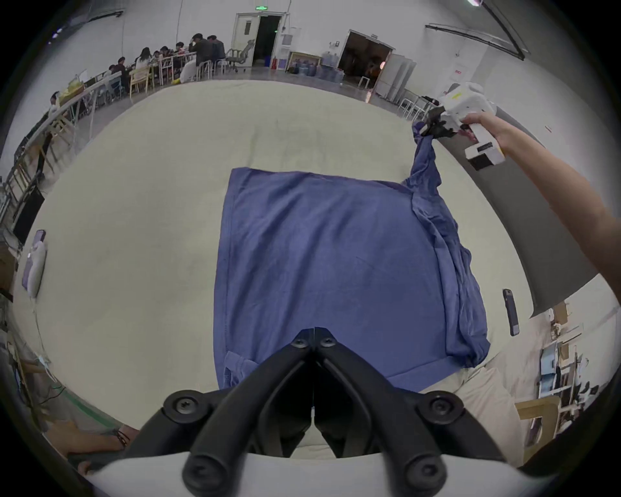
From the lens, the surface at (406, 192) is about 0.40 metres away.
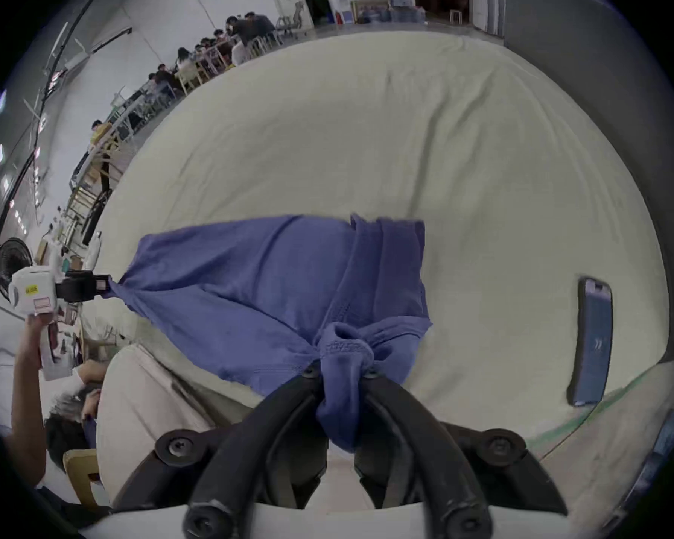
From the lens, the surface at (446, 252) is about 0.19 metres away.
